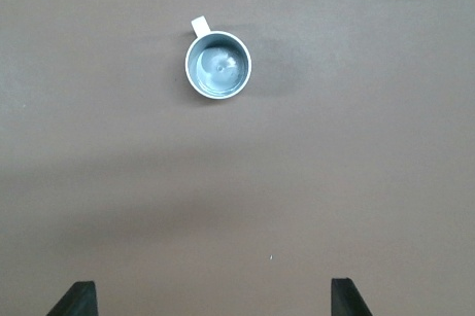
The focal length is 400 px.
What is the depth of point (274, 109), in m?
0.602
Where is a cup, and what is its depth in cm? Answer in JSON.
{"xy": [216, 64], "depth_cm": 58.6}
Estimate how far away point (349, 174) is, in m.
0.617
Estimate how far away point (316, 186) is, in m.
0.619
